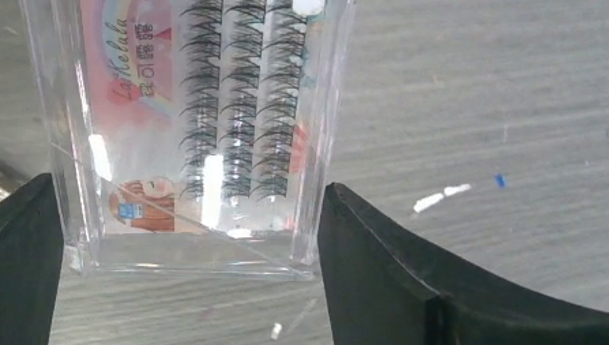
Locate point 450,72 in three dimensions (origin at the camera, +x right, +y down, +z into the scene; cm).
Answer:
(5.4, -3.8, 23.4)

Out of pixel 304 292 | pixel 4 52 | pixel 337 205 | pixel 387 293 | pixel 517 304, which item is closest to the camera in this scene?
pixel 517 304

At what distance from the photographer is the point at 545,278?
31.4 cm

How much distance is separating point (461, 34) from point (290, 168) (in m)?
0.117

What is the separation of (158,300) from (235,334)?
40mm

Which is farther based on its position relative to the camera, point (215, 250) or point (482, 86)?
point (482, 86)

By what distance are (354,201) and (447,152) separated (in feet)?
0.427

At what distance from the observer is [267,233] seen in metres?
0.150

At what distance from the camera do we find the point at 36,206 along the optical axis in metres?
0.118

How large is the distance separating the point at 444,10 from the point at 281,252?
11.8 cm

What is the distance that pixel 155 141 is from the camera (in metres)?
0.131

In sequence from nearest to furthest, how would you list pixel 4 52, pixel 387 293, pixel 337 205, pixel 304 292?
pixel 387 293 < pixel 337 205 < pixel 4 52 < pixel 304 292

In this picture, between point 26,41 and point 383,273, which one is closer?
point 383,273

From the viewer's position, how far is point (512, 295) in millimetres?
85

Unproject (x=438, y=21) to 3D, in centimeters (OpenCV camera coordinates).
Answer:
(4.8, -5.5, 22.1)

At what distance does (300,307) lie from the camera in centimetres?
25.9

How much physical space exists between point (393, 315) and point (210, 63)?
2.43 inches

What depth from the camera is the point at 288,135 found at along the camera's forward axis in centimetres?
13.7

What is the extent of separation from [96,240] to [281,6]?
7.2 centimetres

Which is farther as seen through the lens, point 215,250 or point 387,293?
point 215,250

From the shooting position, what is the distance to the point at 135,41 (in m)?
0.117

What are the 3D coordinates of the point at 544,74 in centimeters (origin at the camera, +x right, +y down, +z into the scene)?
(9.5, -4.0, 25.3)

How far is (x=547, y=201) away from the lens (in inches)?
11.37
